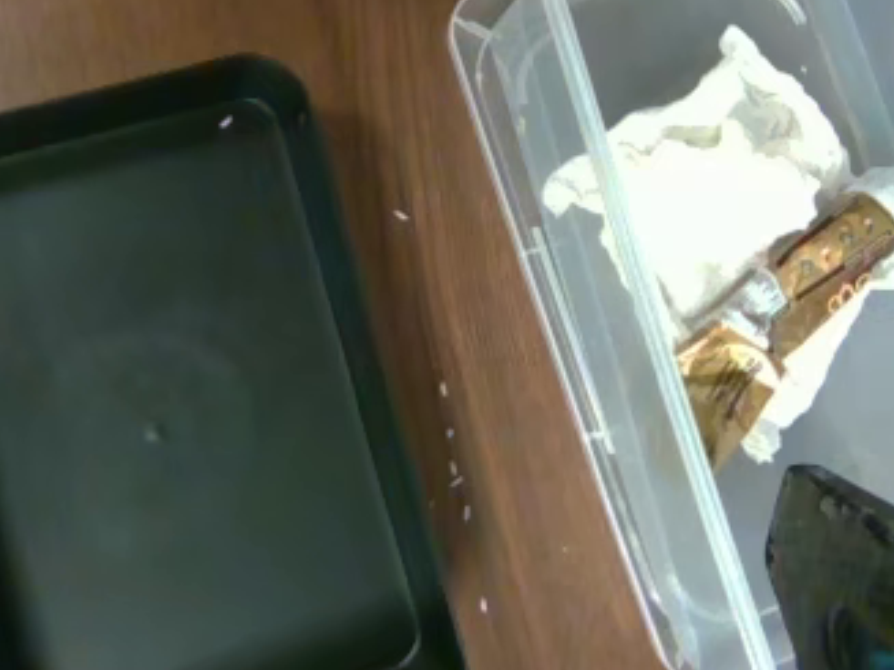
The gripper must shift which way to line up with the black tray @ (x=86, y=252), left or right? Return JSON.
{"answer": "left"}
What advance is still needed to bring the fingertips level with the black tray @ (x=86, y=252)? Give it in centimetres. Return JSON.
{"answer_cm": 25}
